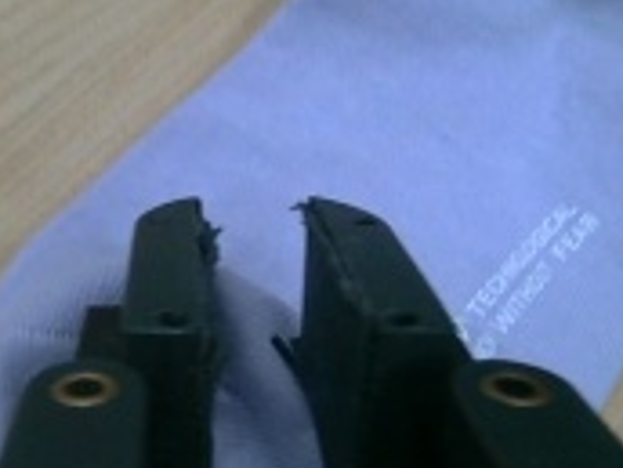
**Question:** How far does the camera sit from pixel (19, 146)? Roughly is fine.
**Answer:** Maybe 133 millimeters.

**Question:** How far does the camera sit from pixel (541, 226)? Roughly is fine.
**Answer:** Maybe 131 millimeters.

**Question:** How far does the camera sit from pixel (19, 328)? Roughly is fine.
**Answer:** Maybe 97 millimeters.

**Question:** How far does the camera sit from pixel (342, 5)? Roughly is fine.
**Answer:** Maybe 152 millimeters.

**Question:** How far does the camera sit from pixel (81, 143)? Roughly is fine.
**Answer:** Maybe 135 millimeters.

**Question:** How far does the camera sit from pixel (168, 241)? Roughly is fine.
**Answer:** Maybe 90 millimeters.

